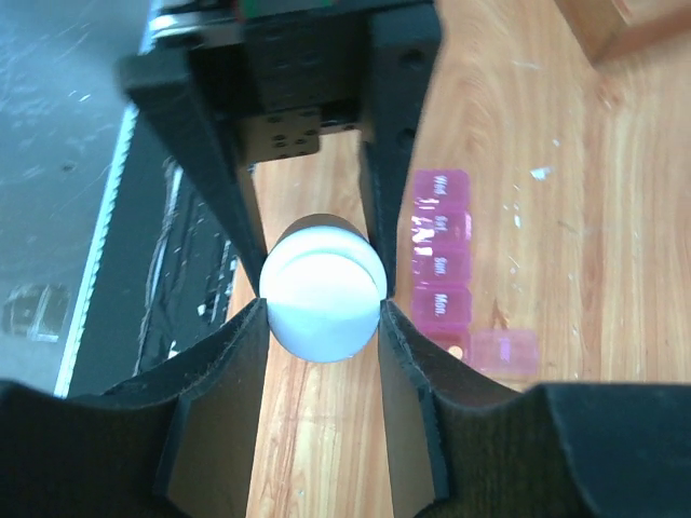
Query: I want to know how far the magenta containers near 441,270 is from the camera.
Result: 29 cm
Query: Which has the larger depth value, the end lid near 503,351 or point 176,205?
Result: point 176,205
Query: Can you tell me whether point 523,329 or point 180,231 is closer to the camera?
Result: point 523,329
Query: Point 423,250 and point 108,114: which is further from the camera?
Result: point 108,114
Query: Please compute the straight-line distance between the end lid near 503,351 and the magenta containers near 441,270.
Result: 7 cm
